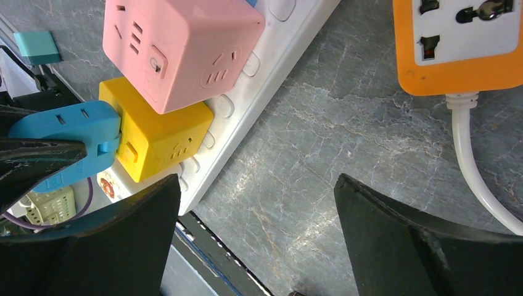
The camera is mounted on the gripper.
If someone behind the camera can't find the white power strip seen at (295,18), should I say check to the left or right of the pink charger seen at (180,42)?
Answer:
right
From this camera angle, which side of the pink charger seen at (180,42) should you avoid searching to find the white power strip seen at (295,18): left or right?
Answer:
left
